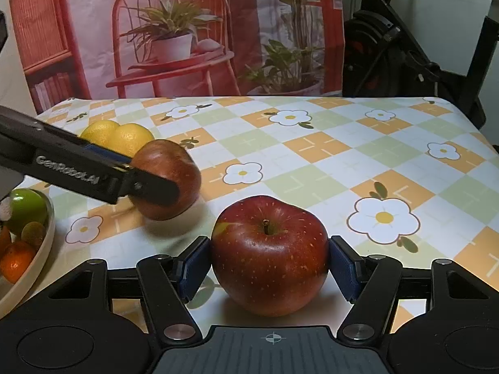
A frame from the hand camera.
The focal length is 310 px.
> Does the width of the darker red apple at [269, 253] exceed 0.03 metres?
Yes.
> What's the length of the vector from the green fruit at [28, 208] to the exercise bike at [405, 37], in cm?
I'd say 125.5 centimetres.
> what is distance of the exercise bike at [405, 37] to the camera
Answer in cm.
I'd estimate 103.8 centimetres.
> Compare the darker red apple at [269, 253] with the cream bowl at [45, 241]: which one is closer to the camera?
The darker red apple.
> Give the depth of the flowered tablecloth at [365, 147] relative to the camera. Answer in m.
I'd say 0.322 metres.
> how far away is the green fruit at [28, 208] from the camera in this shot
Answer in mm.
Estimated at 215 millimetres.
